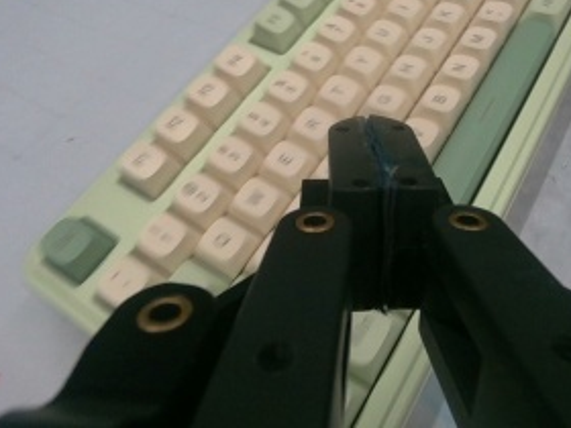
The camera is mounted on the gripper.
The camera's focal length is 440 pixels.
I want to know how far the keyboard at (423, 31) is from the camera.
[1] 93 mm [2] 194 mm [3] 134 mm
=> 2
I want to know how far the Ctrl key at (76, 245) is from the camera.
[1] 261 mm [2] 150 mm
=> 2
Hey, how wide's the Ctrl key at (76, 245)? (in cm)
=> 1.9 cm.
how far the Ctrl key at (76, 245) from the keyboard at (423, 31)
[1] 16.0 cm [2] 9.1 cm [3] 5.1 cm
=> 1
